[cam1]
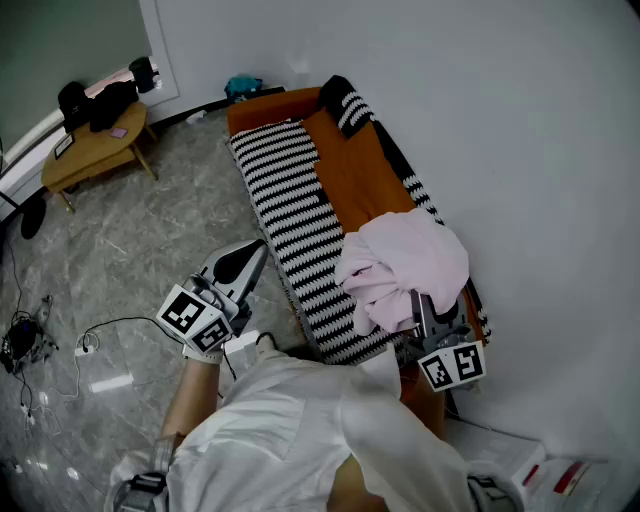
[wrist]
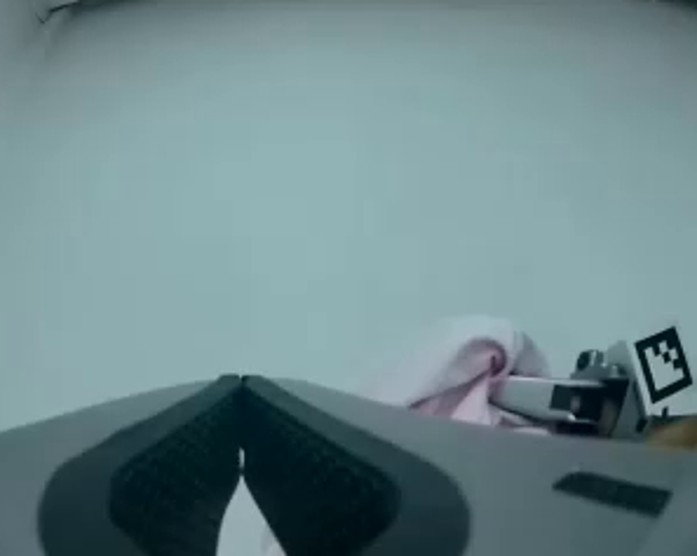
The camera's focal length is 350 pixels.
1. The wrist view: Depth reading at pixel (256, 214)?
92.8 cm or so.
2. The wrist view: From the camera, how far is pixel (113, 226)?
Estimated at 90.6 cm.
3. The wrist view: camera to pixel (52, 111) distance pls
That's 100.5 cm.
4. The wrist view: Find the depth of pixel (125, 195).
Somewhere near 93.1 cm.
